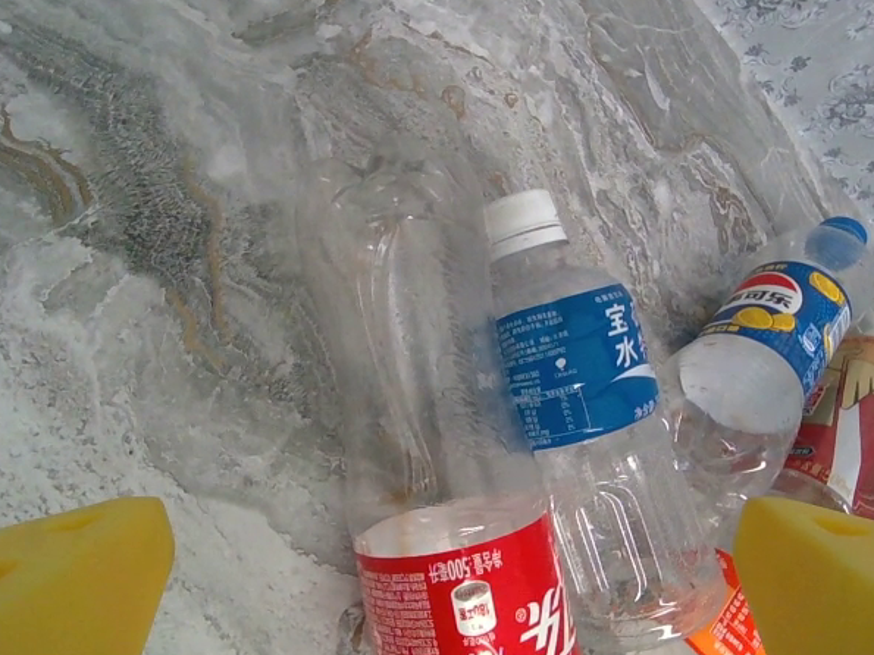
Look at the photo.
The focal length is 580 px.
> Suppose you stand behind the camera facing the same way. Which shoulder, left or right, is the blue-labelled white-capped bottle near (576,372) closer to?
Right
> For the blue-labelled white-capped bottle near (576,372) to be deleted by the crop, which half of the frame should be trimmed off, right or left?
Right
